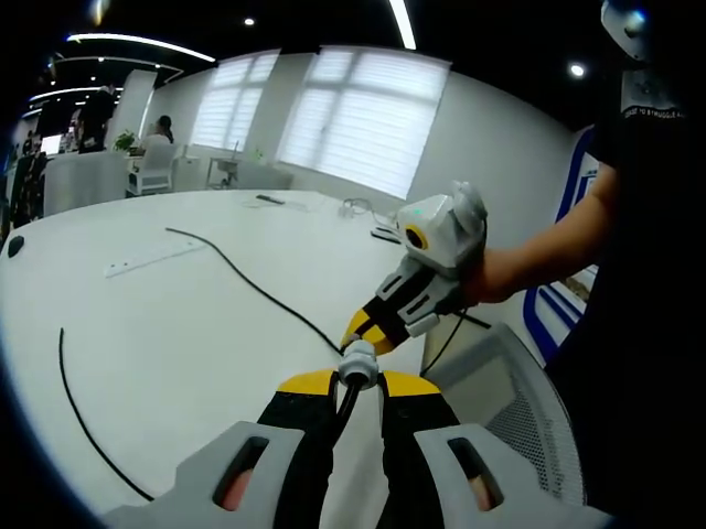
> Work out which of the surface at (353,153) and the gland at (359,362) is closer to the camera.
gland at (359,362)
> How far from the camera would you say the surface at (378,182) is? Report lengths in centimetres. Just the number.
243
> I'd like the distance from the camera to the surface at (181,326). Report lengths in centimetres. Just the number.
27
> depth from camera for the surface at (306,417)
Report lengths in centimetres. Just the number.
7
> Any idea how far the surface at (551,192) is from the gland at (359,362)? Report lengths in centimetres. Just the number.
272
